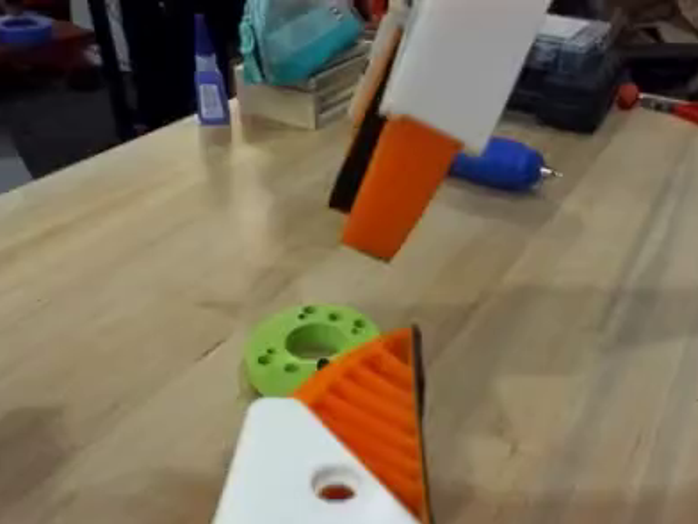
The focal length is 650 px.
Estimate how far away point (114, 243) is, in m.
0.543
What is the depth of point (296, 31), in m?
0.719
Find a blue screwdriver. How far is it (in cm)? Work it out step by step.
Position in the image: (511, 168)
Edges: (501, 187), (512, 141)
Span in pixels = √((512 − 501)² + (187 − 141)²) = 47 px
Real span ≈ 4.7 cm
Depth = focal length × real span / span in pixels = 650 × 4.7 / 47 = 65.0 cm
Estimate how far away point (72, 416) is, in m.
0.387
